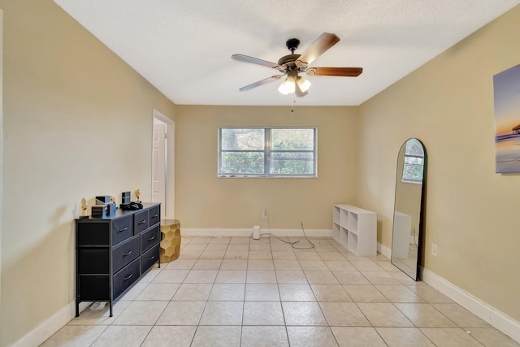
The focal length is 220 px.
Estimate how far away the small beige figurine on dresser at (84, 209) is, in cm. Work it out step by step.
Opposite edges: (84, 197), (84, 218)
Actual size ≈ 18.3 cm
Apparent size = 218 - 197 = 21 px
Distance = focal length × actual size / apparent size = 220 × 18.3 / 21 = 191.7 cm
